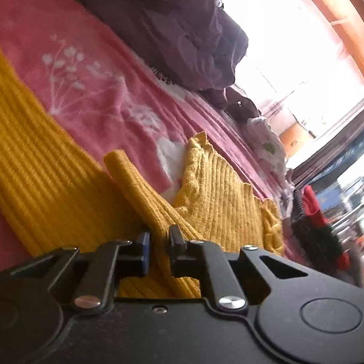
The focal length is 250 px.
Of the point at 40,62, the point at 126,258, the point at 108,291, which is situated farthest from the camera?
the point at 40,62

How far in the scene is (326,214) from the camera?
6.359 feet

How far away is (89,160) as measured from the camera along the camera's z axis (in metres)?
0.17

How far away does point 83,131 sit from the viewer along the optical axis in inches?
8.33

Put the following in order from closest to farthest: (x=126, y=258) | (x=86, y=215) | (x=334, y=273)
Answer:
(x=126, y=258)
(x=86, y=215)
(x=334, y=273)

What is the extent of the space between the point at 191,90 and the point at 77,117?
540mm

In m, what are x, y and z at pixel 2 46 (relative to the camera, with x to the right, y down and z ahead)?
(-0.175, -0.134, 0.165)

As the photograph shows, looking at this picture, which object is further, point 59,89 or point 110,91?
point 110,91

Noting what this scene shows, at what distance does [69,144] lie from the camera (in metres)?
0.17

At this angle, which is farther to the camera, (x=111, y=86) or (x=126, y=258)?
(x=111, y=86)

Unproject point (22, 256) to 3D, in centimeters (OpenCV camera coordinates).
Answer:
(-9.0, 4.4, 11.2)

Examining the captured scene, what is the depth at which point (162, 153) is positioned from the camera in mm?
299

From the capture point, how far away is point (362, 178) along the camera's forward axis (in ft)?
5.97

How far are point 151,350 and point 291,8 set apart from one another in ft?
13.01

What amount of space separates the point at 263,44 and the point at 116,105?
140.99 inches

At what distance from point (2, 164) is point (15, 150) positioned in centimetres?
1.5

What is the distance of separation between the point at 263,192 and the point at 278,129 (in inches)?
132.56

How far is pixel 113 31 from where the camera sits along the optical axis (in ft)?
1.51

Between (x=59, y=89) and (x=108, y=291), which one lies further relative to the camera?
(x=59, y=89)

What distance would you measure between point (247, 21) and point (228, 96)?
2838 millimetres

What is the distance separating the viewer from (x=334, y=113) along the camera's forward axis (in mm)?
3079

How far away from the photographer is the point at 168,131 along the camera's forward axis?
35.3 centimetres

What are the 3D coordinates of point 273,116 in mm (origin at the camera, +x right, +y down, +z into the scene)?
(1427, -990, 3486)
